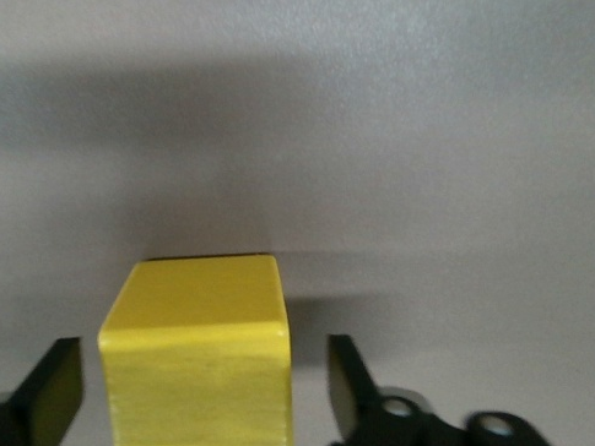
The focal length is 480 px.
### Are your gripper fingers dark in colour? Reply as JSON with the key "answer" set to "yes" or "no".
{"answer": "yes"}

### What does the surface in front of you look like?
Plain, smooth and grey

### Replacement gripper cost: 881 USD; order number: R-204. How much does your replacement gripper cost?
881 USD

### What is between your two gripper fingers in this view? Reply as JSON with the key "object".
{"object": "yellow block"}

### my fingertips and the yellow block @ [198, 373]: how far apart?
4.2 cm

